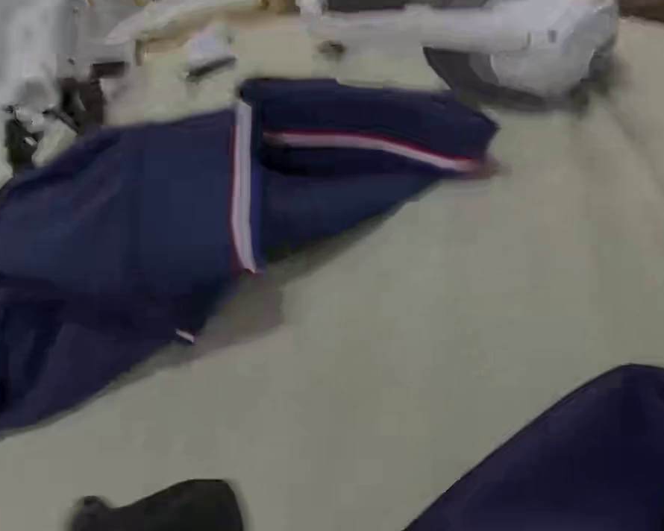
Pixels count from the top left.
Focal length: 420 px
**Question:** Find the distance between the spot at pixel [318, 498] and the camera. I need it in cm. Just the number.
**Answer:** 14.7

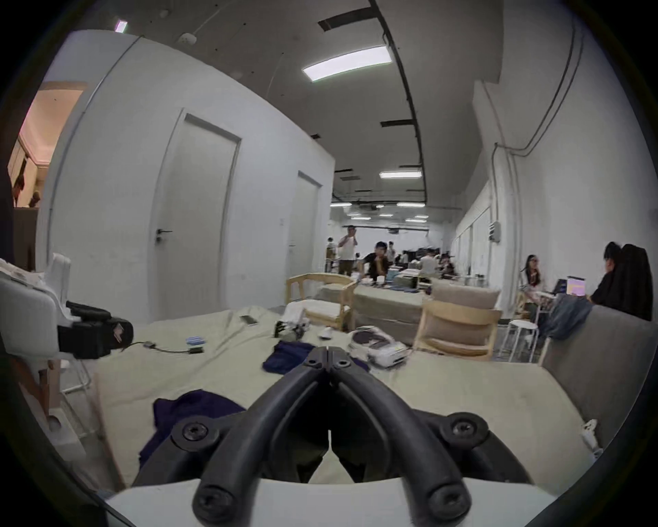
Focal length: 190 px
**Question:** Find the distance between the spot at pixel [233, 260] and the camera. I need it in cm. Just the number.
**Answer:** 220.6

